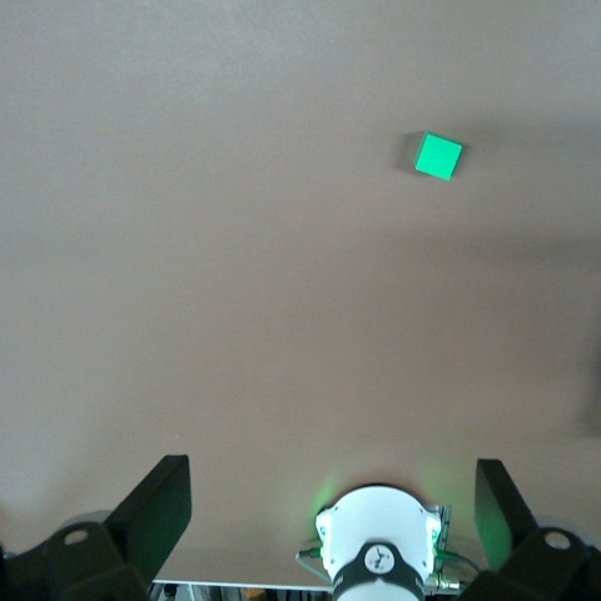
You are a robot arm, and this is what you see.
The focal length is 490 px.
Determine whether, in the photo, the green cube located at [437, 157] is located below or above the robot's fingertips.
Above.

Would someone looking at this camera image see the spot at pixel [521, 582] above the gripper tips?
No.

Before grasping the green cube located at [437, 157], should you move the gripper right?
Yes.

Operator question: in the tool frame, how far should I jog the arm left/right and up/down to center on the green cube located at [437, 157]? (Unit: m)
Right: 0.080 m; up: 0.179 m.

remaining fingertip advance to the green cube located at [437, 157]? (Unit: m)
Approximately 0.322 m.

